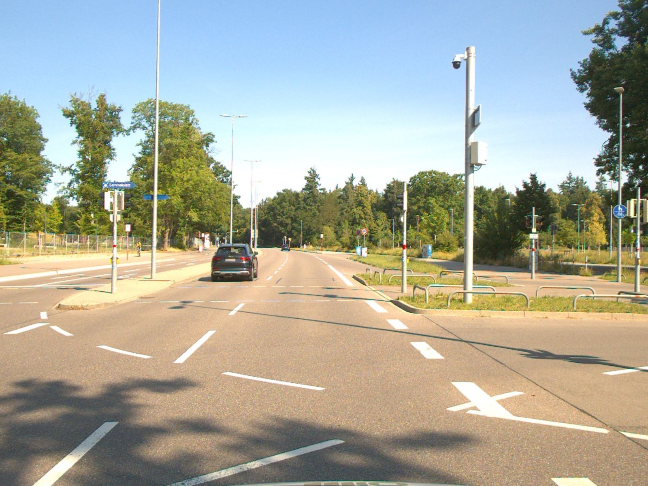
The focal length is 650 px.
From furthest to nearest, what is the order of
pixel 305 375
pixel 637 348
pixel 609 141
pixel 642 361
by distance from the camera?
pixel 609 141 → pixel 637 348 → pixel 642 361 → pixel 305 375

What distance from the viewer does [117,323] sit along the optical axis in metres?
12.6

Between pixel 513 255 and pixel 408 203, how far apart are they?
85.2 feet

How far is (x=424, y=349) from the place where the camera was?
371 inches

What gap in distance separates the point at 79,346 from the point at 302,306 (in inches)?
276

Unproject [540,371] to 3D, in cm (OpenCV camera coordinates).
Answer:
(260, 147, 790)

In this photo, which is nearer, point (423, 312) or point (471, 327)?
point (471, 327)

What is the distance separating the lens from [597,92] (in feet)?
124

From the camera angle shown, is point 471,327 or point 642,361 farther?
point 471,327

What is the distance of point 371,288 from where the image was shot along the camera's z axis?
2320 cm

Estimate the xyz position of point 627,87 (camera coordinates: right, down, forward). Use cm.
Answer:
(1658, -809, 3572)

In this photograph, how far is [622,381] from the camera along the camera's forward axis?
743 cm

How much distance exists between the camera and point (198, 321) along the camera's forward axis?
1297cm

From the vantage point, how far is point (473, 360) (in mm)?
8723

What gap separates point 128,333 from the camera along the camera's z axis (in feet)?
37.1

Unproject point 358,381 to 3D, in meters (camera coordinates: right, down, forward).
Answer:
(0.39, 1.48, 7.35)

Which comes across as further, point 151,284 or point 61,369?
point 151,284

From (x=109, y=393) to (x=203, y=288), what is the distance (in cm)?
1677

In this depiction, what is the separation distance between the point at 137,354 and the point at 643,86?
33.6 metres

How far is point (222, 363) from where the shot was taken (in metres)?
8.35

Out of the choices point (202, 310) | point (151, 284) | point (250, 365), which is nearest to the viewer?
point (250, 365)

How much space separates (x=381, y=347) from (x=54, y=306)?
1027 centimetres

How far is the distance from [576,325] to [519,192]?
3677 centimetres
